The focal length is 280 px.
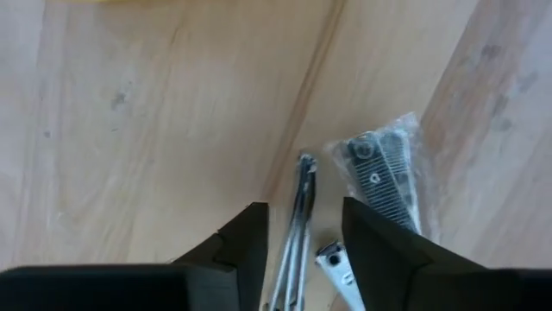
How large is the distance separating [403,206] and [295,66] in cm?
6.5

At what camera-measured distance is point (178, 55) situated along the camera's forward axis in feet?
0.312

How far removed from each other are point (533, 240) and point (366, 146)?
0.265ft

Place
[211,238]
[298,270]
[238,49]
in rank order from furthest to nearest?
[298,270] > [238,49] > [211,238]

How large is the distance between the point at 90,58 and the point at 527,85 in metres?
0.151

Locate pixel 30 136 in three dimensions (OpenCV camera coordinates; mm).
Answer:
(-91, -8, 102)

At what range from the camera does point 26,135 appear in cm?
10.2

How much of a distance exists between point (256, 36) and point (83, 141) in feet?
0.245

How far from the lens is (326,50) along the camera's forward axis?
3.71 inches

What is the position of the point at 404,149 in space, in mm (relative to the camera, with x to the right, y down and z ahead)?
(46, -3, 101)

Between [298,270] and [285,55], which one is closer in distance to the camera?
[285,55]

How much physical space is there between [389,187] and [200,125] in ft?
0.240

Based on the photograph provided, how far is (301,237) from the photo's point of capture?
0.368 feet

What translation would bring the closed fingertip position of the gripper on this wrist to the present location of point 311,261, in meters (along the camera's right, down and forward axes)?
(0.004, 0.023, 0.006)

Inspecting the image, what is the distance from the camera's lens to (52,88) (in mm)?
98

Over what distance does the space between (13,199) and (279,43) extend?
118mm

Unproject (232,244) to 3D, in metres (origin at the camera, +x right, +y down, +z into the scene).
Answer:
(-0.011, 0.021, 0.068)

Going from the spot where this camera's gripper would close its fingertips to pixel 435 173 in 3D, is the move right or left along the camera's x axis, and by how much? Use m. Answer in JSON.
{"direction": "right", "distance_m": 0.049}

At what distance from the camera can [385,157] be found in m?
0.101

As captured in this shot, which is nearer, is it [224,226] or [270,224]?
[224,226]

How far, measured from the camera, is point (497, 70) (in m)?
0.094

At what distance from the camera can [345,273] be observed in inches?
4.43

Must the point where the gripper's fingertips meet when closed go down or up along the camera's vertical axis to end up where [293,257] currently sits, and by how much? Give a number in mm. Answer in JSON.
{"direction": "down", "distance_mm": 22}

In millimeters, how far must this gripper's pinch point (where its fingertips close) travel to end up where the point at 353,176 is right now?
22

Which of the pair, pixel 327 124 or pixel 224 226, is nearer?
pixel 224 226

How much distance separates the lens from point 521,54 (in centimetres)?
9.3

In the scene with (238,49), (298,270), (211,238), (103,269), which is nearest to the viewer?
(103,269)
